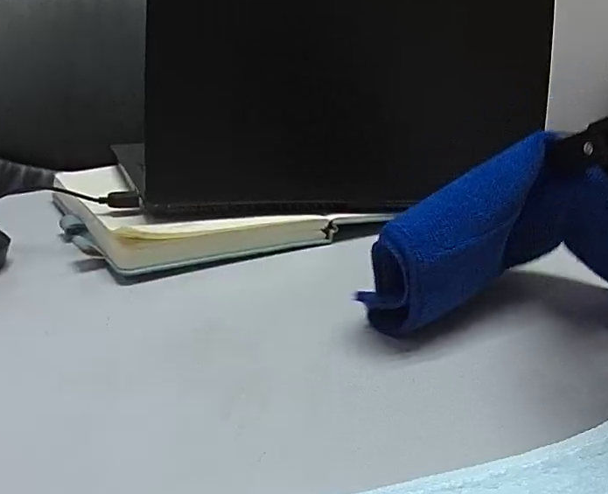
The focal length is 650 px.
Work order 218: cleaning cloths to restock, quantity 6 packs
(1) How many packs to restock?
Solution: The work order lists 6 packs of cleaning cloths.
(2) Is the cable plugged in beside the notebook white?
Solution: No, the cable is black.
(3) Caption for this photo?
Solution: A rolled blue cloth is held over a pale table near an open notebook and a dark screen.
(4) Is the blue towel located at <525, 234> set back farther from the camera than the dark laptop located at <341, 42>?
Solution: Nope.
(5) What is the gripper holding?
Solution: The gripper appears to be holding a rolled blue cloth.
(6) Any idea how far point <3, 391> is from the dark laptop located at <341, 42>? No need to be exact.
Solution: Roughly 0.29 m.
